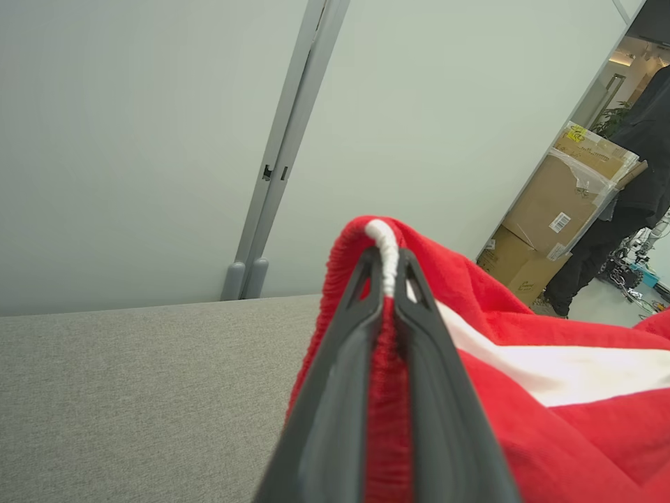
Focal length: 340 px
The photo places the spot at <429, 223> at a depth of 41 inches.
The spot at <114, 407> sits 14 inches from the camera.
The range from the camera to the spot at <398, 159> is 33 inches.
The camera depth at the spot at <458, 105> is 32 inches.
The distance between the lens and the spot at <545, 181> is 44 inches.
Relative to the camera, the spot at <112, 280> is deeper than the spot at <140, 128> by 5 inches.
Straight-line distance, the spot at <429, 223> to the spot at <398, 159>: 12 inches.
